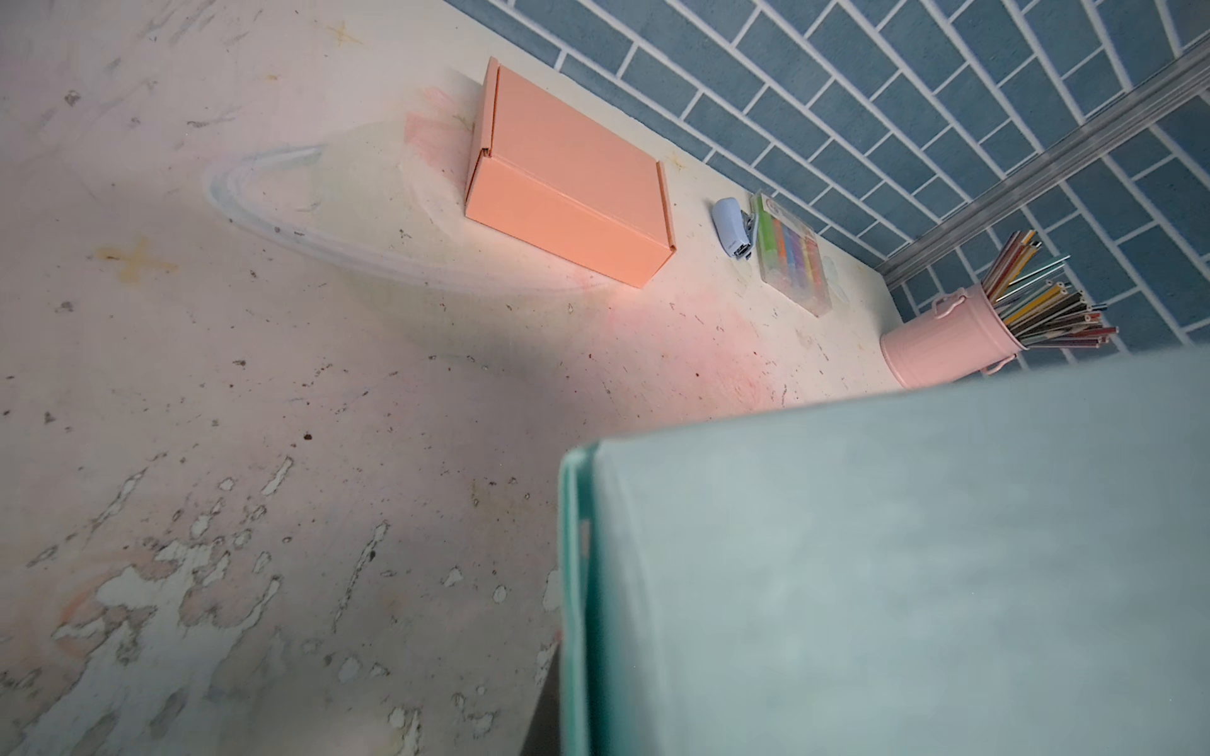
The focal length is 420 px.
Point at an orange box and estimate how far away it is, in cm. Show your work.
Location: (564, 187)
Edges: (474, 133), (669, 256)
Size in the image = √((669 − 474)² + (256 − 133)²) = 231 px
True size ≈ 15.6 cm
Distance = focal length × true size / size in the image = 420 × 15.6 / 231 = 28.4 cm
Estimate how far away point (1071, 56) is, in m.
0.492
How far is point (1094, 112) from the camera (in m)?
0.550
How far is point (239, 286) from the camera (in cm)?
19.8
